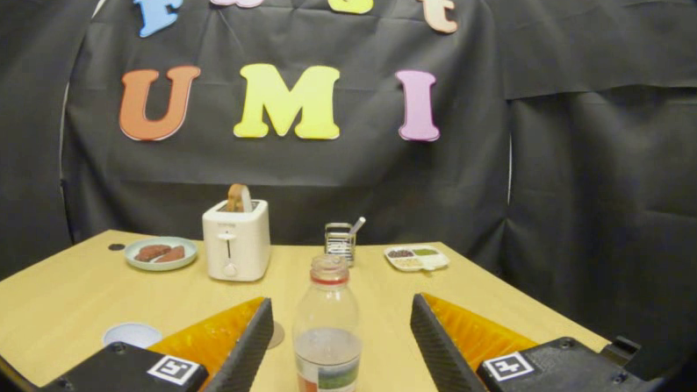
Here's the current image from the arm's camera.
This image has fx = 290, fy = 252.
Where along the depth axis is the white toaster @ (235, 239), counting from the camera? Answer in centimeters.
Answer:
The depth is 52.2 cm.
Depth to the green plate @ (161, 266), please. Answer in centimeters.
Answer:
It's roughly 52.4 cm from the lens.
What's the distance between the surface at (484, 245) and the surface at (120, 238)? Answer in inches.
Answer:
About 51.4 in, straight-line.
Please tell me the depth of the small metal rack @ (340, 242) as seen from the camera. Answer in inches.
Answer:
26.5 in.
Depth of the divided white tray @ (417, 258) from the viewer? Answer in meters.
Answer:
The camera is 0.681 m from the divided white tray @ (417, 258).
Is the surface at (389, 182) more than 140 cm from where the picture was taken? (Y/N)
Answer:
N
